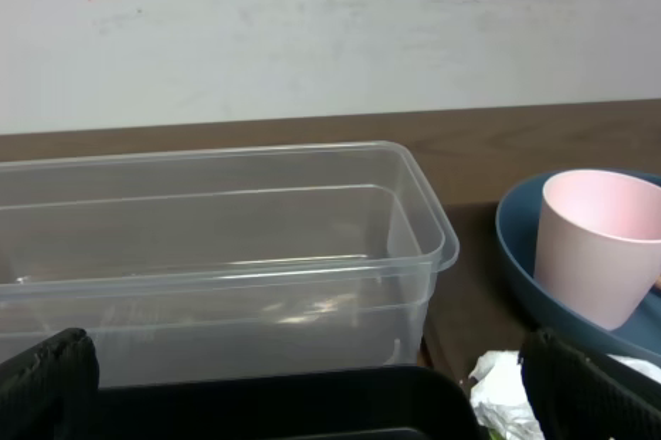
> Suppose the gripper grabbed at its current spot and missed the pink cup; from the camera's view, was the pink cup to the right or left of the miss?
right
> As the camera sees it, are both 'the gripper isn't left of the pink cup' and 'the pink cup isn't right of the gripper' true?
no
